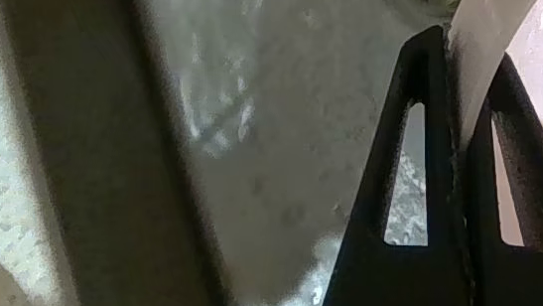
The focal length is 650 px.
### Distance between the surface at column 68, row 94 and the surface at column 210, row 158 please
It's about 6.8 inches.

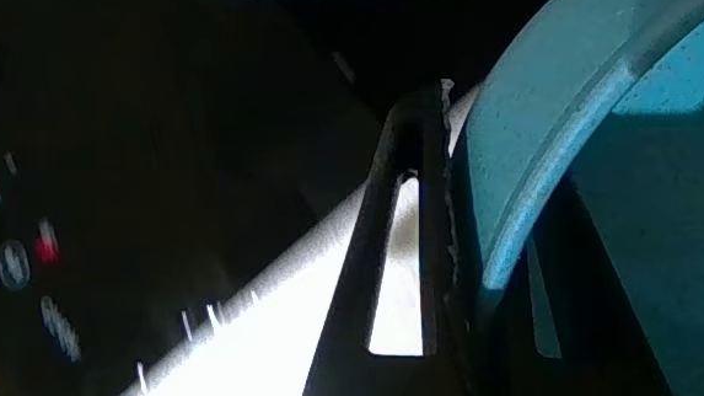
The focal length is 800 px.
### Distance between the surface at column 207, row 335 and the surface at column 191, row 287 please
It's about 0.8 inches.

